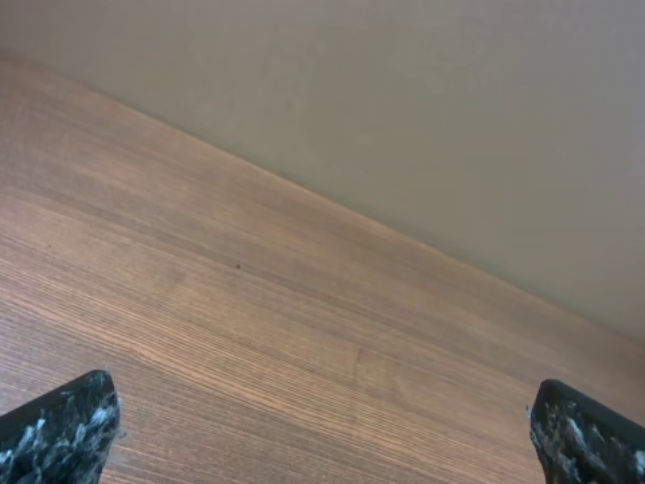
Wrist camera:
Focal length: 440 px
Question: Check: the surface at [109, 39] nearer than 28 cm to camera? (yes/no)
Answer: no

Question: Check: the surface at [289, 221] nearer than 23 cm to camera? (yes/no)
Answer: no

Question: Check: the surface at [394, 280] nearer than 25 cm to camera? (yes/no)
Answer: no

